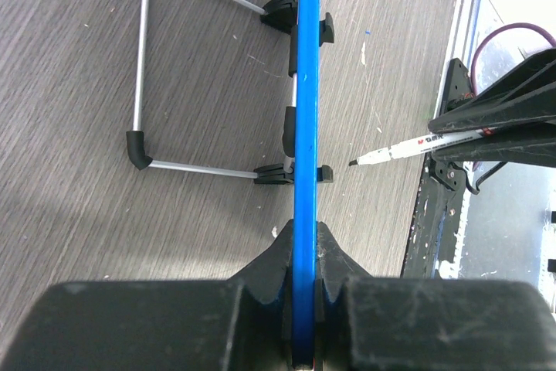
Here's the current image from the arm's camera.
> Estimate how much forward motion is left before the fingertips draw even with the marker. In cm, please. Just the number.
6.5
